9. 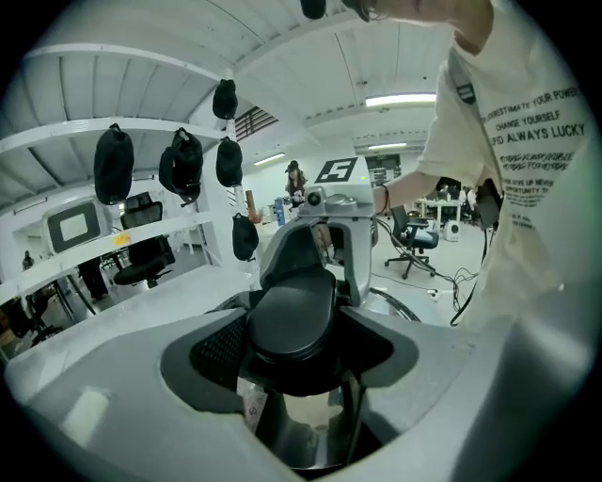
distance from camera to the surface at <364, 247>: 11.9 centimeters
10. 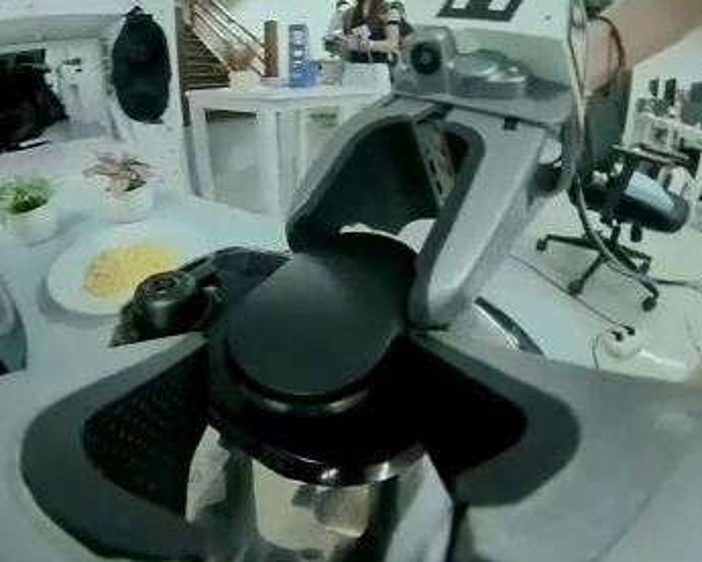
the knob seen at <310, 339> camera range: 9.7 centimeters
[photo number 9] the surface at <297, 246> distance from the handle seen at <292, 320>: 9.5 centimeters
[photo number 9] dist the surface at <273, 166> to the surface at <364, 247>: 521.2 centimeters
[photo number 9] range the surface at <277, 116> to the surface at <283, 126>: 115.7 centimeters
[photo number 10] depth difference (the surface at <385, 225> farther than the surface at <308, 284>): 7.7 centimeters
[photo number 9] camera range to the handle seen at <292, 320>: 9.1 centimeters
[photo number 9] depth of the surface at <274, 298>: 10.8 centimeters
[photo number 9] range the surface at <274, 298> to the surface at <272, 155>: 479.0 centimeters
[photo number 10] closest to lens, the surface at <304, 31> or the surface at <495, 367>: the surface at <495, 367>
